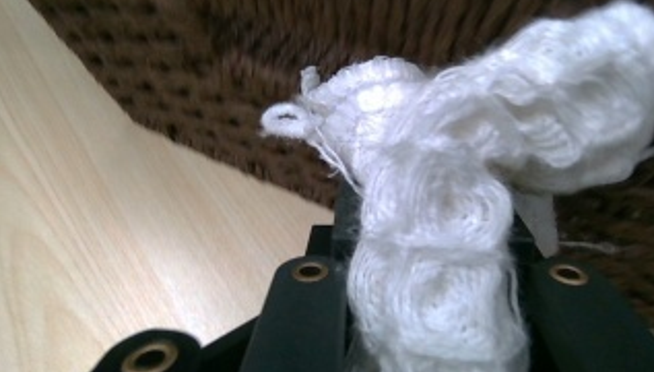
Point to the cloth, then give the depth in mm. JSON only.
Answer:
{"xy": [448, 230], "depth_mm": 67}

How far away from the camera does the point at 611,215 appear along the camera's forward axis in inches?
3.96

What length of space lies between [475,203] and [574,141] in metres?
0.017

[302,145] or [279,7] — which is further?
[302,145]

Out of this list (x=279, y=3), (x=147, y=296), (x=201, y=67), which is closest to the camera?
(x=279, y=3)

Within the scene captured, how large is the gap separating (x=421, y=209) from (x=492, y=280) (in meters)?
0.015

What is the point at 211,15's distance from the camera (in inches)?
4.46

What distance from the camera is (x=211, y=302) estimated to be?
0.171 meters

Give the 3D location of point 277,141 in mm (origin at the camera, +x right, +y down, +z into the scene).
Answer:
(-16, -15, 152)

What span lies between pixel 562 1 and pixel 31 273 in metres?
0.206

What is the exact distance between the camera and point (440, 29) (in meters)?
0.072

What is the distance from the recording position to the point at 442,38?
69 millimetres

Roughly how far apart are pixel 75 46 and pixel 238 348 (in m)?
0.155

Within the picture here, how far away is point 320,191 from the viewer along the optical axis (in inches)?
6.73

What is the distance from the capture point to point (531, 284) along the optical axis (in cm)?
6.9

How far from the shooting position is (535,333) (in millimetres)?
65

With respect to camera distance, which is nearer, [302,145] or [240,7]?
[240,7]

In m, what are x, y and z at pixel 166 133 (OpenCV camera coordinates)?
(-0.071, -0.024, 0.205)
